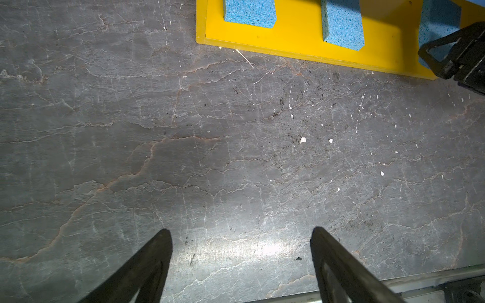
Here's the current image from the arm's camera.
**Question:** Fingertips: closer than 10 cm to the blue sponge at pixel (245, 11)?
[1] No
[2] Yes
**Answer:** [1]

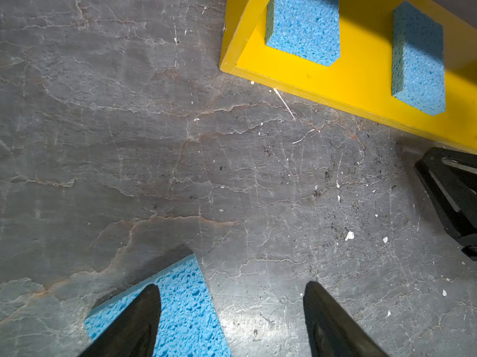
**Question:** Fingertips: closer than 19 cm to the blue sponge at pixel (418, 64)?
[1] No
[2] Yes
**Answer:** [1]

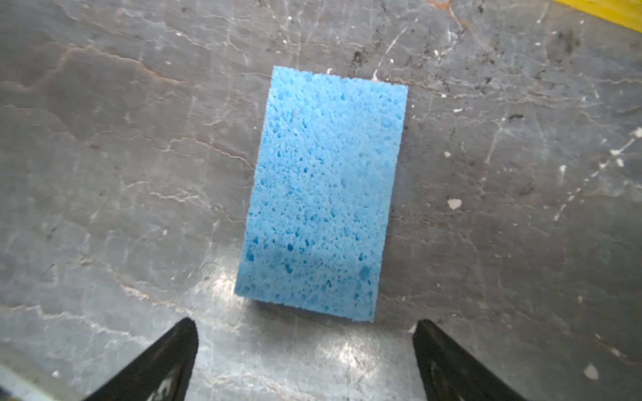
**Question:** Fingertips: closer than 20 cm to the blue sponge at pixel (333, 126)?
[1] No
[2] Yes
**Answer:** [2]

